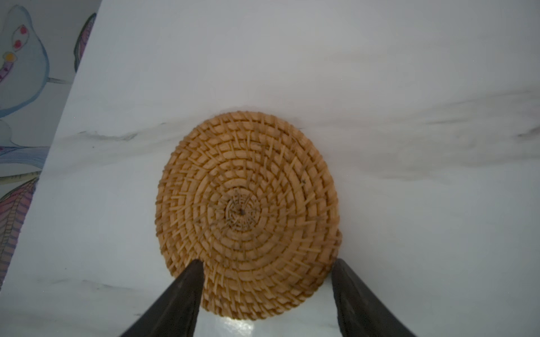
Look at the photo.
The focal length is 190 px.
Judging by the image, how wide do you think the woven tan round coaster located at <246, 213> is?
0.103 metres

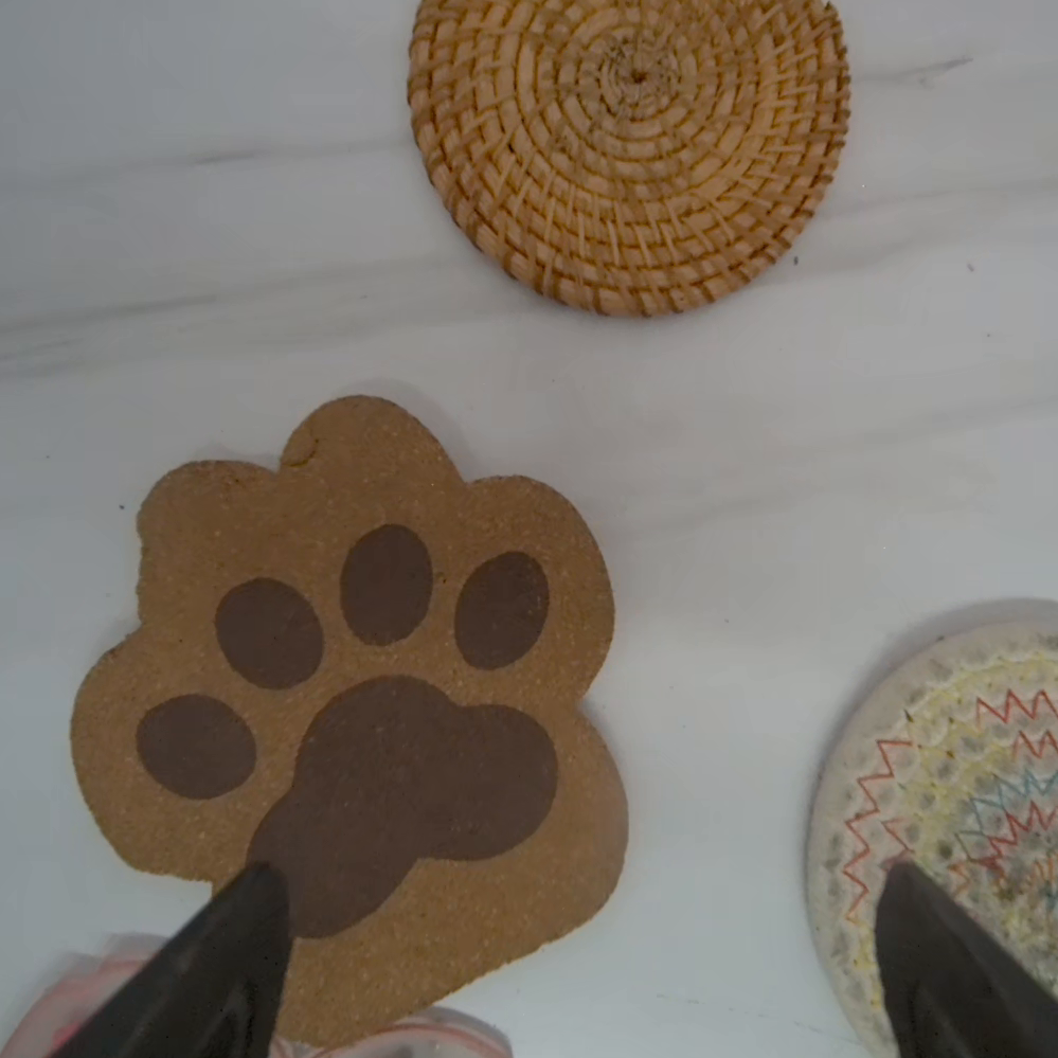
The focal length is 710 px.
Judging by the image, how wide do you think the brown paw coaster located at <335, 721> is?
0.119 metres

